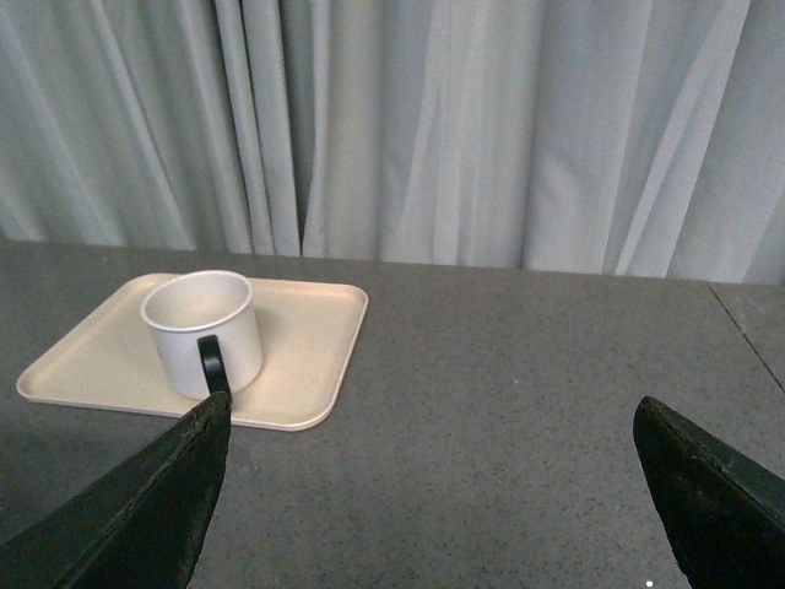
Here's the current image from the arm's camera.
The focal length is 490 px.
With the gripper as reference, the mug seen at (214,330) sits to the left.
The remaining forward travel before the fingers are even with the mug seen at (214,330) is two hundred fifty-six millimetres.
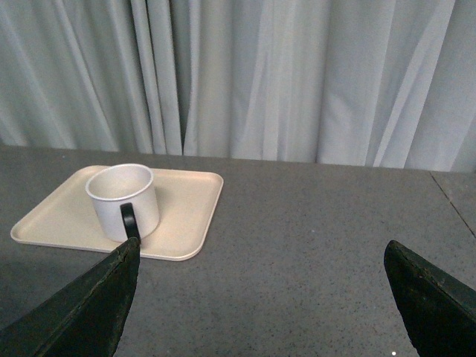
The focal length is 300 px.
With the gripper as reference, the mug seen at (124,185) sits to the left.
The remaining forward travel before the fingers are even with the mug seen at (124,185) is three hundred thirty millimetres.
